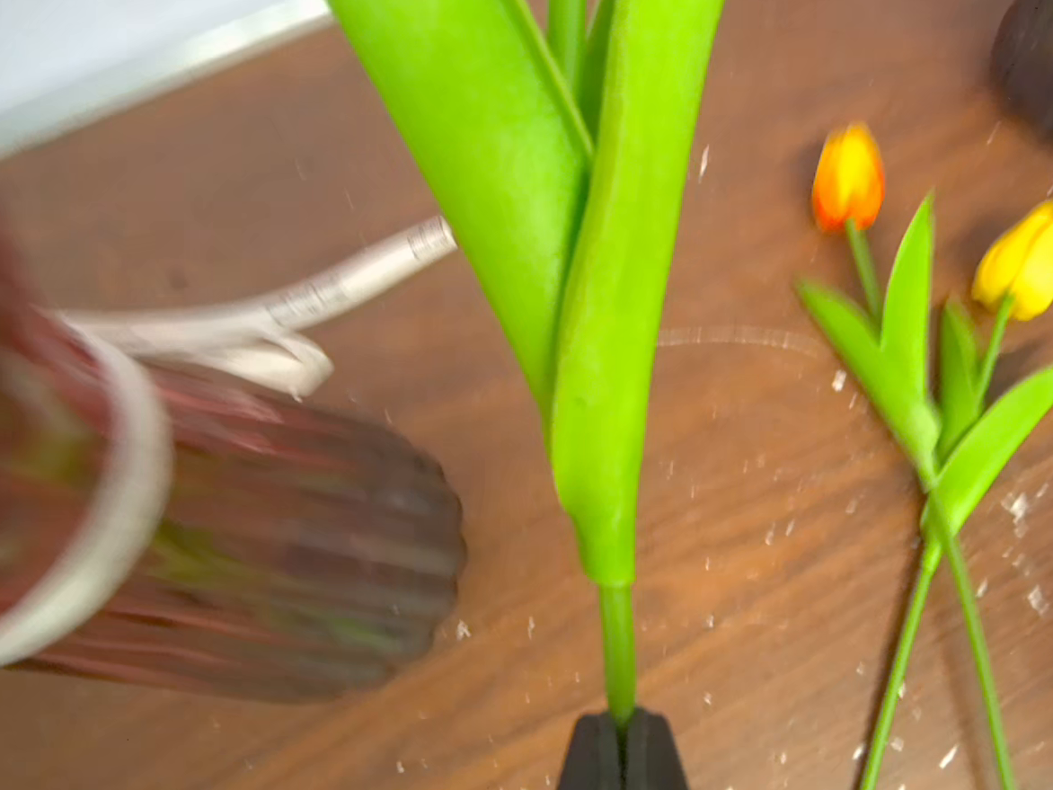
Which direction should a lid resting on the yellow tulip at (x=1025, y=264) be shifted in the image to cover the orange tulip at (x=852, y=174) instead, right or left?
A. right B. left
B
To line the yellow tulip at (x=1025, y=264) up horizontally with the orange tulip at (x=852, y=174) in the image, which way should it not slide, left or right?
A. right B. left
A
